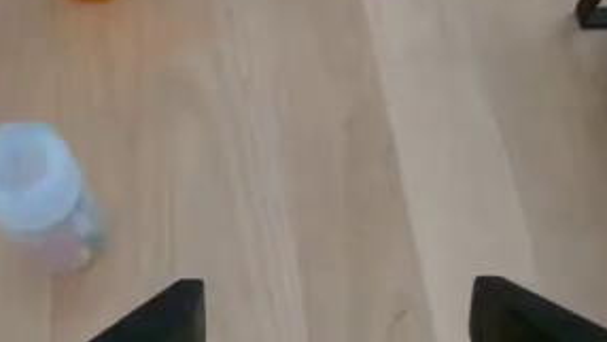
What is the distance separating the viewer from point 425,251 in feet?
0.886

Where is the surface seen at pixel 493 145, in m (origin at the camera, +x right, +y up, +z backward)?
(0.079, 0.011, -0.294)

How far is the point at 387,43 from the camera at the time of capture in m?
0.313

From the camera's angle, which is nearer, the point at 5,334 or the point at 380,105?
the point at 5,334

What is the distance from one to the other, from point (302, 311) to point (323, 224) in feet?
0.118

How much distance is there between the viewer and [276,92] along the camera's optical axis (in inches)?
11.69

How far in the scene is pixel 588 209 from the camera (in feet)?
0.931

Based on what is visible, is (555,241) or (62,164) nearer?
(62,164)

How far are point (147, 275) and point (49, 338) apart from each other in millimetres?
41

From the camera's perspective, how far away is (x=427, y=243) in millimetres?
271

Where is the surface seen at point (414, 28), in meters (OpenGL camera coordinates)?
(0.050, 0.065, -0.318)

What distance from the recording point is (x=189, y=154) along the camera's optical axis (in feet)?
0.921

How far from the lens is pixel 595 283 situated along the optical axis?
27.0 centimetres

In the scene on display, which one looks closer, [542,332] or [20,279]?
[542,332]

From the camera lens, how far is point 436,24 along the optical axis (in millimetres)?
320

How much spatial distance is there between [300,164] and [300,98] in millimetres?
32

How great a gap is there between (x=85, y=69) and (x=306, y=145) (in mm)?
102

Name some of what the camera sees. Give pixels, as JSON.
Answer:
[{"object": "small clear bottle", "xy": [30, 194]}]
